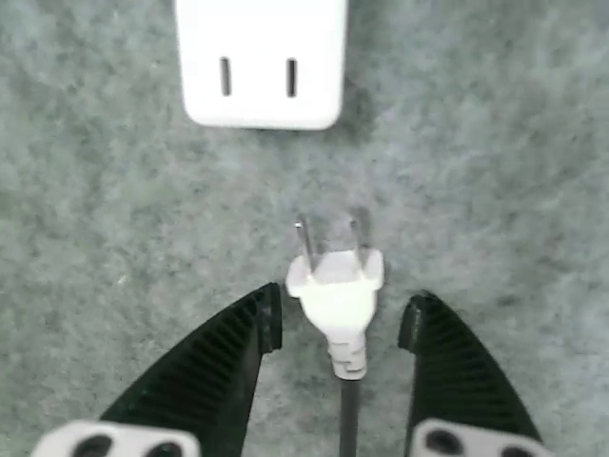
Camera distance of the plug seen at <335, 287>?
A. 0.22 m
B. 0.05 m
C. 0.45 m
D. 0.11 m
D. 0.11 m
Camera distance of the surface at <234, 364>?
A. 0.06 m
B. 0.09 m
B. 0.09 m
Camera distance of the surface at <136, 321>?
A. 0.28 m
B. 0.13 m
C. 0.59 m
B. 0.13 m
